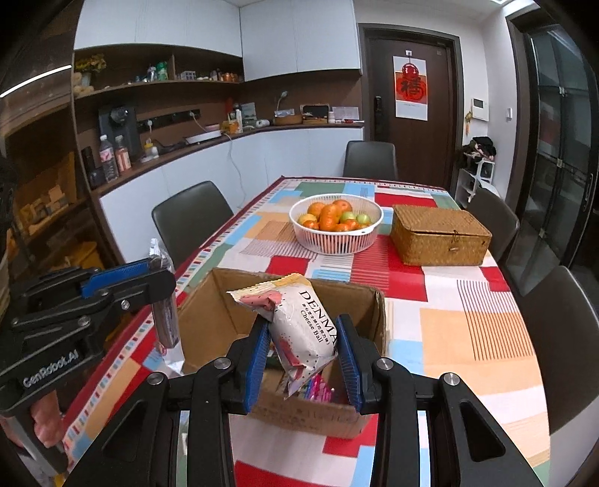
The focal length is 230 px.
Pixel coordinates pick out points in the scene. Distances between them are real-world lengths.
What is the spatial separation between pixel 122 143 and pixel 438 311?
52.50 inches

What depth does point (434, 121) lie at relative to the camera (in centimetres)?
170.7

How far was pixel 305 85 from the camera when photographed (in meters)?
1.708

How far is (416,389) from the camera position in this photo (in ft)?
0.207

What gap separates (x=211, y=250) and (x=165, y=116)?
1372 millimetres

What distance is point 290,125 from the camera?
5.816ft

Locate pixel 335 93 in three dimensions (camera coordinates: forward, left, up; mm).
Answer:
(1696, -295, 1498)

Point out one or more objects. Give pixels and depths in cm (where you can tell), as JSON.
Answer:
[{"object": "bag", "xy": [305, 330], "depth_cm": 9.6}, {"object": "open box", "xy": [378, 321]}]

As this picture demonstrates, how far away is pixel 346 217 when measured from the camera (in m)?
0.603

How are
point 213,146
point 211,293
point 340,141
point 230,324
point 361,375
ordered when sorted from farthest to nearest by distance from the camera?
point 340,141
point 213,146
point 230,324
point 211,293
point 361,375

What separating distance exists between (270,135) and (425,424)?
212.7 cm

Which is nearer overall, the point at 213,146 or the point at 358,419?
the point at 358,419

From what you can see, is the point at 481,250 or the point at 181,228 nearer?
the point at 481,250

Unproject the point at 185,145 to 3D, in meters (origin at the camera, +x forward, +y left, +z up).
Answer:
(1.269, 0.790, 0.751)

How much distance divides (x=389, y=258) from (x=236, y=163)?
1423mm

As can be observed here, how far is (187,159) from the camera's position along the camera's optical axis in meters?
1.099

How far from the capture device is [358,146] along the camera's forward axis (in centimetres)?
152.1

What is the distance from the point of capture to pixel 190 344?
261mm
